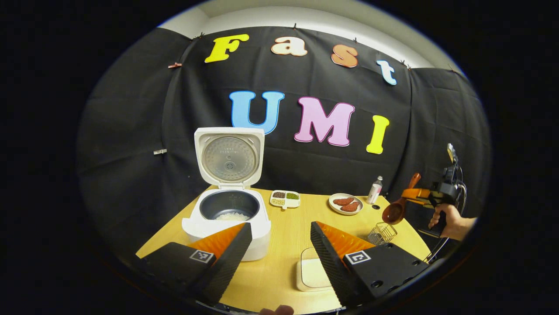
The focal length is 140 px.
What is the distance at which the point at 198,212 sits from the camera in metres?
0.349

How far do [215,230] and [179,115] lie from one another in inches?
34.22

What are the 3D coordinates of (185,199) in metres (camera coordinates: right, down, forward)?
(-0.728, 0.345, 0.862)

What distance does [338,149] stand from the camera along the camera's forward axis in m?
0.807

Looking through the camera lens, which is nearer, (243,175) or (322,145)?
(243,175)

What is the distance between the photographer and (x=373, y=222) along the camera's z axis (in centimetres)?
51.9

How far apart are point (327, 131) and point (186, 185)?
1.049 meters

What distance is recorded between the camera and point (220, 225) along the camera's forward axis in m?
0.278

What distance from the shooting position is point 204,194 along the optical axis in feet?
1.471

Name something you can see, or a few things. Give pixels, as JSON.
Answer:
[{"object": "wire chopstick holder", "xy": [381, 233]}]

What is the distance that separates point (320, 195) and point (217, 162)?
0.623 m

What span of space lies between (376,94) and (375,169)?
0.603m

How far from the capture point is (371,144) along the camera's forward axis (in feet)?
2.593

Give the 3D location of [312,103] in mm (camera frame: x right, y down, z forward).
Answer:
(186, -373, 727)

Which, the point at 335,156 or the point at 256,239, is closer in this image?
the point at 256,239

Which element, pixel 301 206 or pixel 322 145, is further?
pixel 322 145

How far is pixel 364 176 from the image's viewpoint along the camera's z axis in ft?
2.817

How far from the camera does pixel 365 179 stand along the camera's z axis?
86.4 centimetres
